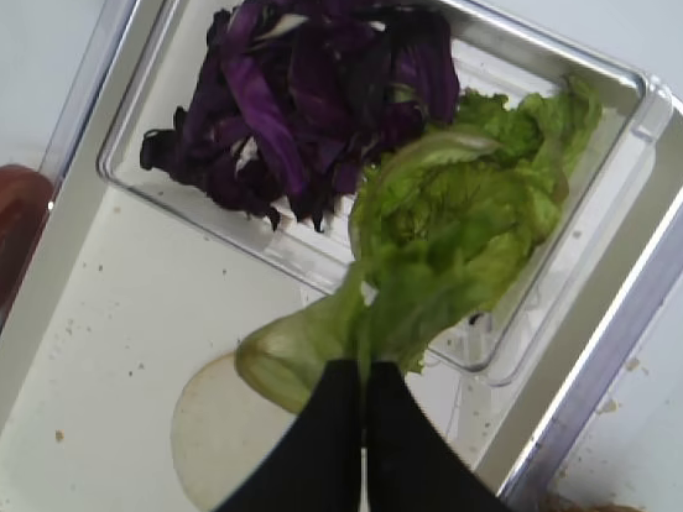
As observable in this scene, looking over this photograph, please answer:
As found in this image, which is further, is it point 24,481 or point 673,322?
point 24,481

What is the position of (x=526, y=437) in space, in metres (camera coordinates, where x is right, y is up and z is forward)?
(0.088, -0.087, 0.289)

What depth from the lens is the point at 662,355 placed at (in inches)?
10.88

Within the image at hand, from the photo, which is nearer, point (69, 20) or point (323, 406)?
point (323, 406)

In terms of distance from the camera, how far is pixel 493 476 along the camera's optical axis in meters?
0.295

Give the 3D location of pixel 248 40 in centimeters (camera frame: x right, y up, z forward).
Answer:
(-4.0, 9.3, 26.2)

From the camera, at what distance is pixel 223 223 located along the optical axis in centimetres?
31.0

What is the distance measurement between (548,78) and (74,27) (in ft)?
0.771

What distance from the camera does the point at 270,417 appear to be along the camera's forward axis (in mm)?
303

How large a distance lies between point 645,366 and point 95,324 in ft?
0.911

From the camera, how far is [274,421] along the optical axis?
303 millimetres

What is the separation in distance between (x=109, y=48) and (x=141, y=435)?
0.660ft

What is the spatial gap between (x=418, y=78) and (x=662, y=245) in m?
0.134

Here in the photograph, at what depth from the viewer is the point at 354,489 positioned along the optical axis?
0.098m

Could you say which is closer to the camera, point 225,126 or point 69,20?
point 225,126

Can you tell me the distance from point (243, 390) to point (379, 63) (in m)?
0.170

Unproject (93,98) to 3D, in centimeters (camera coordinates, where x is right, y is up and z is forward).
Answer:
(-12.4, 7.9, 30.7)

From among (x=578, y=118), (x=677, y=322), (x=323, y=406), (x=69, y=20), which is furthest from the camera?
(x=69, y=20)

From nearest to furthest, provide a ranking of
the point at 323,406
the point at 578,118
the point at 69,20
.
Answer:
the point at 323,406 → the point at 578,118 → the point at 69,20

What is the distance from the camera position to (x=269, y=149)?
0.268 m

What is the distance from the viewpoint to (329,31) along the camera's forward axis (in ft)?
0.886

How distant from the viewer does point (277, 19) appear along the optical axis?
0.865ft

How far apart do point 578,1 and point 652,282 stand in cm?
13.1
